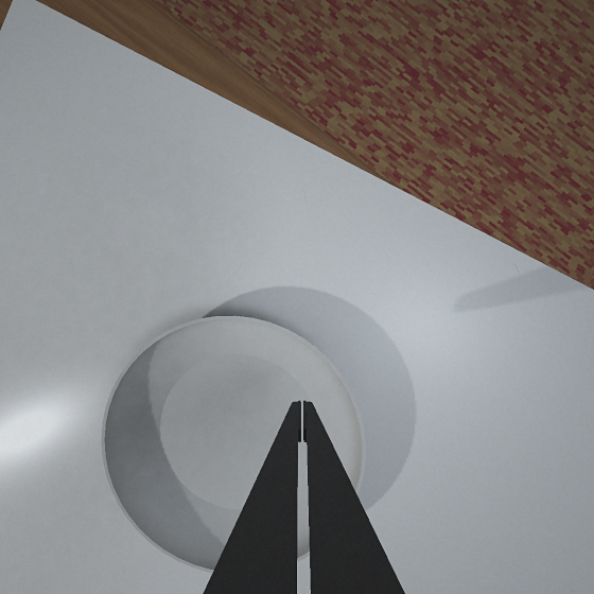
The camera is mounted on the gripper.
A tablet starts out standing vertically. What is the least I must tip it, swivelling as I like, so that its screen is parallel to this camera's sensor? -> ~86 deg
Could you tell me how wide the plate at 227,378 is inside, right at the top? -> ~13.4 cm
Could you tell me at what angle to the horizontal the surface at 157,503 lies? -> ~29 deg
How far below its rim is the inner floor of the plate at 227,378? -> ~1.5 cm
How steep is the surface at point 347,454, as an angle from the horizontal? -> ~33 deg
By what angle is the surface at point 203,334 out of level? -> ~31 deg
